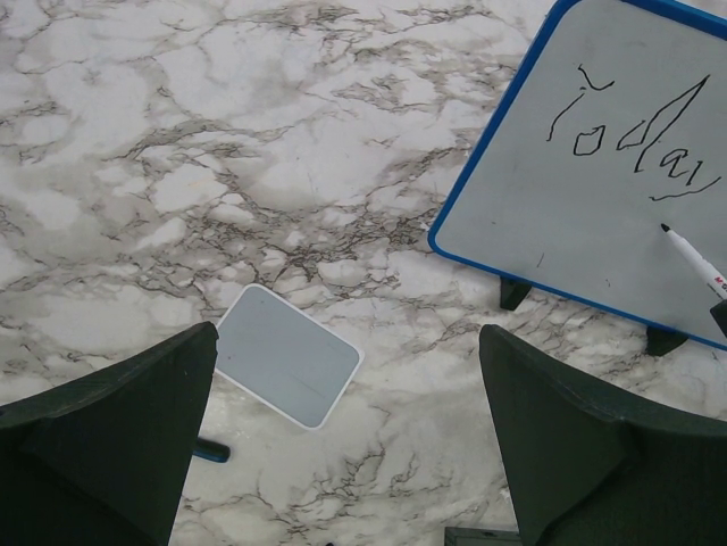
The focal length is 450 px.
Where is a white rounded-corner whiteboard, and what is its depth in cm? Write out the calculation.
Pixel: (276, 352)
Edge pixels: (223, 317), (341, 395)
Size in the image = sqrt((341 - 223)^2 + (395 - 317)^2) = 141 px
True size ≈ 10.2 cm
Depth = focal length * true size / size in the image = 450 * 10.2 / 141 = 32.6 cm
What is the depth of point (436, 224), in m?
0.336
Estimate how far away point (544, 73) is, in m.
0.228
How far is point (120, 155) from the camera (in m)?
0.365
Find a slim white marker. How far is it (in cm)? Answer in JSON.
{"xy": [708, 272], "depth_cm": 26.1}
